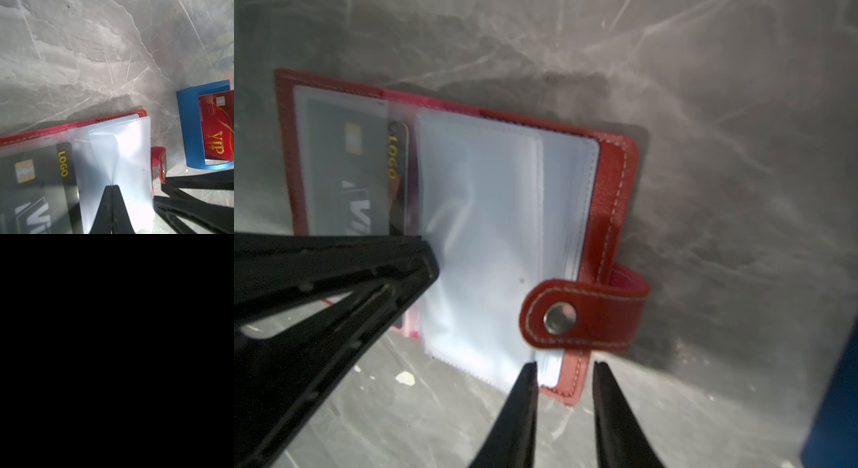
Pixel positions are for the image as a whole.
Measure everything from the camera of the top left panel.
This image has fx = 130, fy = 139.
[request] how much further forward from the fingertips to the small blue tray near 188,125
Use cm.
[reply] The fingertips would draw level with the small blue tray near 188,125 after a forward move of 9.2 cm.
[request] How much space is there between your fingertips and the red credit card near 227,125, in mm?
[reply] The distance separating the red credit card near 227,125 from the fingertips is 165 mm.
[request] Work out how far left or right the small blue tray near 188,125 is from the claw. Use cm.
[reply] The side offset from the fingertips to the small blue tray near 188,125 works out to 10.3 cm to the right.
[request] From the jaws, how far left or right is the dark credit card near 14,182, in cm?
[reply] For the fingers to line up with the dark credit card near 14,182, the hand should shift 5.4 cm to the left.
